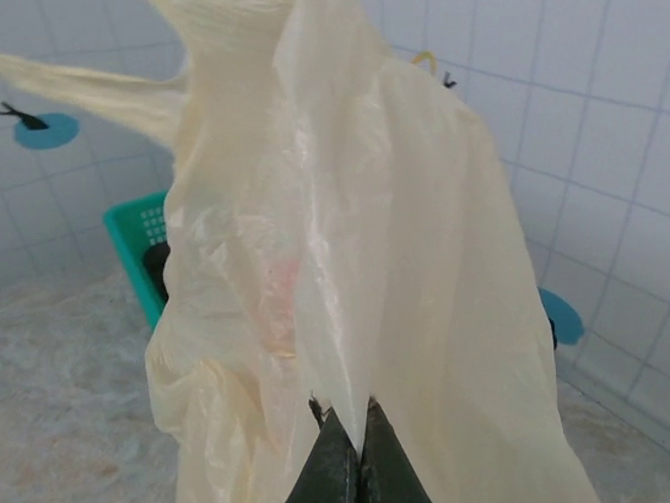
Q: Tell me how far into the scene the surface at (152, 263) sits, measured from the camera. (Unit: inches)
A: Estimated at 25.7 inches.
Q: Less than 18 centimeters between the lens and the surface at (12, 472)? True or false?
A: false
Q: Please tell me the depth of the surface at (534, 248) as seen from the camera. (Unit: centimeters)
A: The camera is 53.4 centimeters from the surface at (534, 248).
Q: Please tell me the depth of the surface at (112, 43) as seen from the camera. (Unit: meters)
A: About 0.702 meters from the camera.
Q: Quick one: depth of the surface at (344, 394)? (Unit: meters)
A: I'd say 0.090 meters.
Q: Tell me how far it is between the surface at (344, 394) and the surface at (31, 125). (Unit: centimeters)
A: Around 76.9 centimeters.
